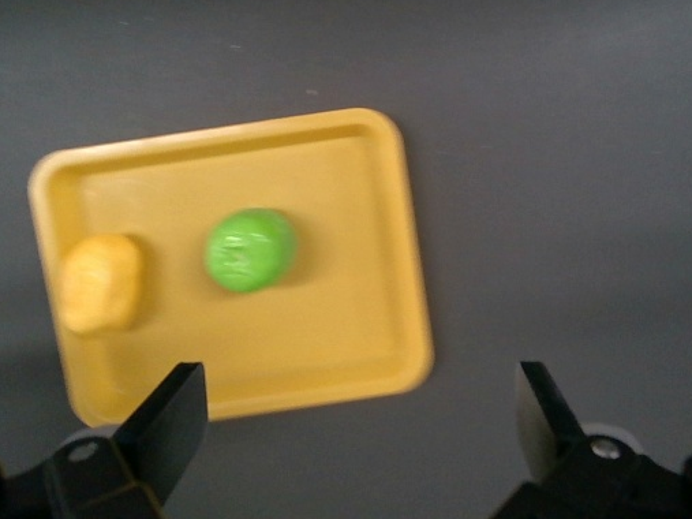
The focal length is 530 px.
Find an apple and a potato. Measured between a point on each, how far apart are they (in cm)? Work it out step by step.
Apple: at (253, 251), depth ≈ 43.8 cm
Potato: at (101, 282), depth ≈ 44.6 cm
Difference across the image ≈ 13.4 cm
Depth difference = 44.6 − 43.8 = 0.8 cm
Total distance = √(difference across the image² + depth difference²) = √(13.4² + 0.8²) = 13.4 cm
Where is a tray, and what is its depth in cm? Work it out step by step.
Location: (382, 273)
Opposite edges: (49, 298), (418, 244)
Size in pixels = √((418 − 49)² + (298 − 244)²) = 373 px
Real size ≈ 34.3 cm
Depth = focal length × real size ÷ size in pixels = 530 × 34.3 ÷ 373 = 48.7 cm
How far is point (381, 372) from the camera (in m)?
0.496
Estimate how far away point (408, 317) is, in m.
0.487
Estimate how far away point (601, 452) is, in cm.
10.2
